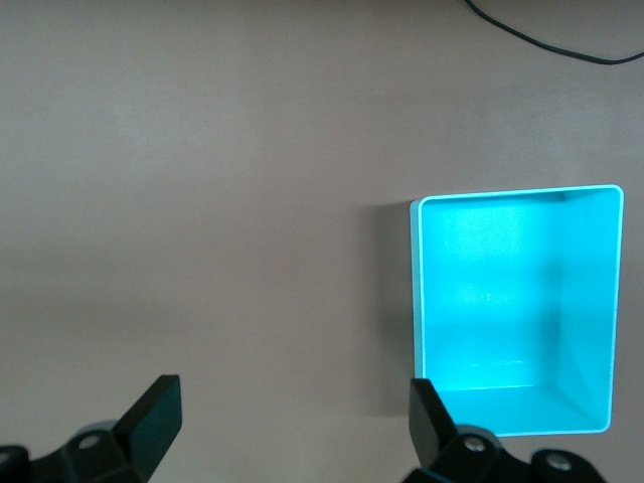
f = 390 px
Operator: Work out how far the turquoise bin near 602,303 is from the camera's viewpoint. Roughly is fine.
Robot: Roughly 19 inches
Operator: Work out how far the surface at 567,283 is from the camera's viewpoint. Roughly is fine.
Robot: Roughly 22 inches
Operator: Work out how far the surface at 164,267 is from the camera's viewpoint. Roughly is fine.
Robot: Roughly 23 inches
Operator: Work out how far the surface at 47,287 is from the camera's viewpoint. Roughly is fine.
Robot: Roughly 23 inches
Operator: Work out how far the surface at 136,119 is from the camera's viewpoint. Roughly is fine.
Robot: Roughly 21 inches
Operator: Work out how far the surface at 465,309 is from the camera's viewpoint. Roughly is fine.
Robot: Roughly 23 inches
